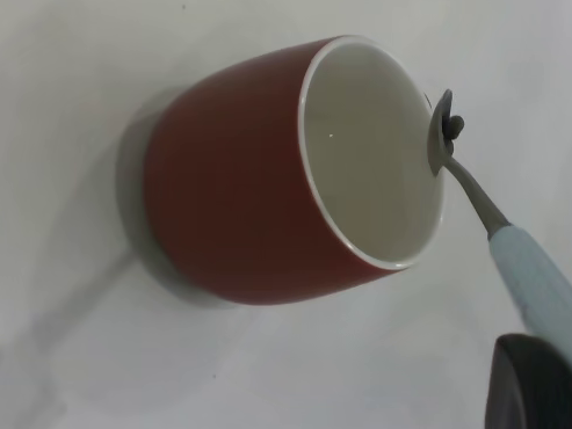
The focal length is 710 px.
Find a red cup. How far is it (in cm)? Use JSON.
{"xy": [291, 189], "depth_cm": 21.7}
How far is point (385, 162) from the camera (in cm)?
27.2
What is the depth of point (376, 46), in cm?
24.3
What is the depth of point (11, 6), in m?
0.249
